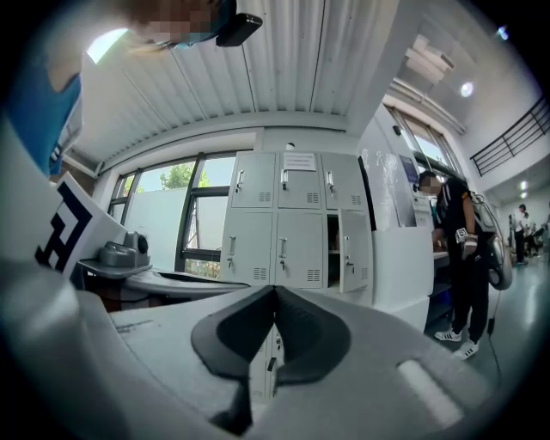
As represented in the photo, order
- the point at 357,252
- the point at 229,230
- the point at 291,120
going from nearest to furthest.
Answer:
the point at 357,252 < the point at 229,230 < the point at 291,120

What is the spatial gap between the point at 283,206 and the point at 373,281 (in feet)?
2.44

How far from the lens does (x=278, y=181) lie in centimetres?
81.3

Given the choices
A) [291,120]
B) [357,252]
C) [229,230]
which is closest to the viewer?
[357,252]

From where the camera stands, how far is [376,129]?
151.8 centimetres

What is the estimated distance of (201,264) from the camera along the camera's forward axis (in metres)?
1.47

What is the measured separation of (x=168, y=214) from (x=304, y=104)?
2493mm

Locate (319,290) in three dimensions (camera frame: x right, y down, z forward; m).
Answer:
(0.234, 0.385, 0.642)

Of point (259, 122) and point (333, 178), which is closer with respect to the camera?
point (333, 178)

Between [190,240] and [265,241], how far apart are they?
4.653 feet

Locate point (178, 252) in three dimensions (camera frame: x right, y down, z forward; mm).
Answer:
(-1257, 414, 1403)

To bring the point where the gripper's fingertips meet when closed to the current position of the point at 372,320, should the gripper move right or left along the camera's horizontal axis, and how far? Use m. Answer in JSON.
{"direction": "right", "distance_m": 0.056}

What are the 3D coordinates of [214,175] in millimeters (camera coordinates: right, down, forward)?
(-930, -661, 1777)

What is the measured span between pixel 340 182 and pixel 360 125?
1.30 m

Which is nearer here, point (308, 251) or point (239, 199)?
point (308, 251)

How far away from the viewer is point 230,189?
0.82m

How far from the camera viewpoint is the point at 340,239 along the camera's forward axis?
599mm

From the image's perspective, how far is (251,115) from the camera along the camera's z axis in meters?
1.49

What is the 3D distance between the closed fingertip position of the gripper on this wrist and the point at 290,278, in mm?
622

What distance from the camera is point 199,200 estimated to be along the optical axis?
1.71 meters

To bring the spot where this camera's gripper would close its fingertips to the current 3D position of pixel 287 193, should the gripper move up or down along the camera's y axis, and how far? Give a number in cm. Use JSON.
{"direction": "up", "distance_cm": 21.5}

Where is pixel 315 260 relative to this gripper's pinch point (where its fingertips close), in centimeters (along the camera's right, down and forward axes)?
(22.4, 17.3, 57.6)

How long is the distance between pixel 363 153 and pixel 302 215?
2.535ft

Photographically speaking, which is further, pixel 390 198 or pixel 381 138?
pixel 381 138

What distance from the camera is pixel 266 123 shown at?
58.76 inches

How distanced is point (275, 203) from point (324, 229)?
12.97 inches

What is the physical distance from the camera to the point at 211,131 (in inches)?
61.15
